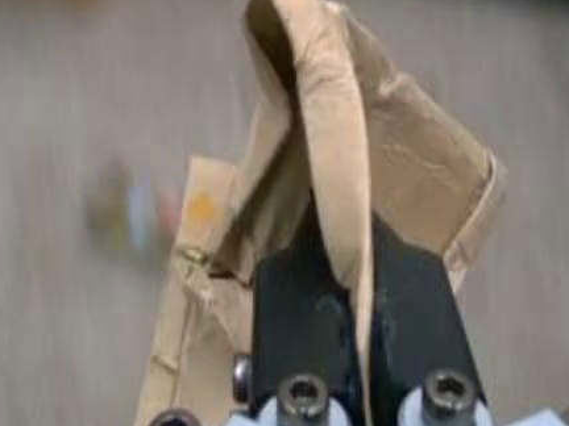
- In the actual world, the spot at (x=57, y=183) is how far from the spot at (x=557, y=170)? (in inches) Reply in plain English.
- As the crow flies, the spot at (x=57, y=183) to the spot at (x=557, y=170) is 22 in.
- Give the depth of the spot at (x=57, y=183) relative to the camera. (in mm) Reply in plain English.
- Relative to the camera, the spot at (x=57, y=183) sits at a depth of 618 mm.
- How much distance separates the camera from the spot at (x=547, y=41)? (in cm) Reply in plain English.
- Looking through the camera, the spot at (x=547, y=41) is about 104 cm away.
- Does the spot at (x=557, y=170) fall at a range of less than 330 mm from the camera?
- No.
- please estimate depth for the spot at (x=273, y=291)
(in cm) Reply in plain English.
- The camera is separated from the spot at (x=273, y=291) by 12 cm.
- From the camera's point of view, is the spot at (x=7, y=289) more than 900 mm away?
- No.
